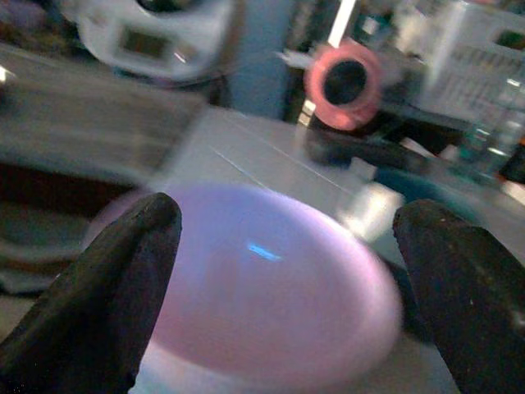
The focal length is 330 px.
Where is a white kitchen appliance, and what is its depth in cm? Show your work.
Position in the image: (175, 41)
Opposite edges: (82, 40), (225, 40)
Span in the image = 225 - 82 = 143 px
True span: about 28.1 cm
Distance = focal length * true span / span in the image = 330 * 28.1 / 143 = 64.8 cm
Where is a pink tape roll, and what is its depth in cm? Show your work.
Position in the image: (347, 102)
Opposite edges: (342, 42), (342, 130)
Span in the image = 130 - 42 = 88 px
True span: about 15.3 cm
Distance = focal length * true span / span in the image = 330 * 15.3 / 88 = 57.4 cm
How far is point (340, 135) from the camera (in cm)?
63.6
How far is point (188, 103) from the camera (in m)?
0.600
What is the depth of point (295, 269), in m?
0.210
